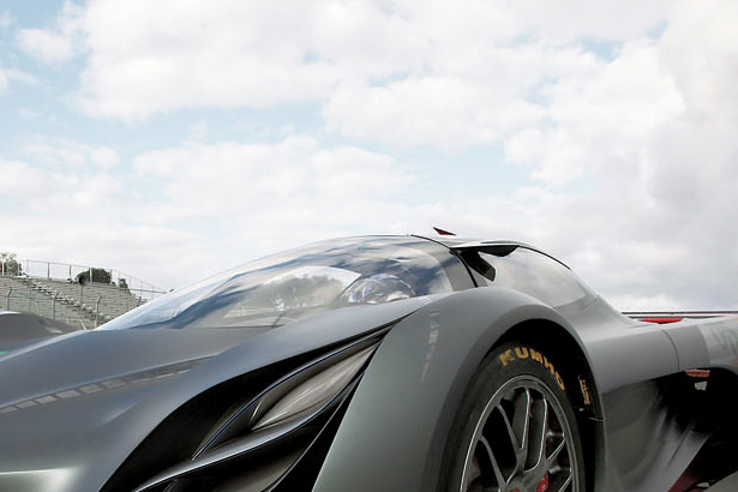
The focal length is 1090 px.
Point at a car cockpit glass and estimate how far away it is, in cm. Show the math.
Position in the image: (309, 282)
Edge pixels: (105, 324), (456, 259)
Size in pixels = sqrt((456 - 105)^2 + (324 - 259)^2) = 357 px
True size: about 90.6 cm
Distance = focal length * true size / size in pixels = 1090 * 90.6 / 357 = 276.6 cm
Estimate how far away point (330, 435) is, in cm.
198.1
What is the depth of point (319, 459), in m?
1.966
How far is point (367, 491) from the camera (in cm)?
193.9
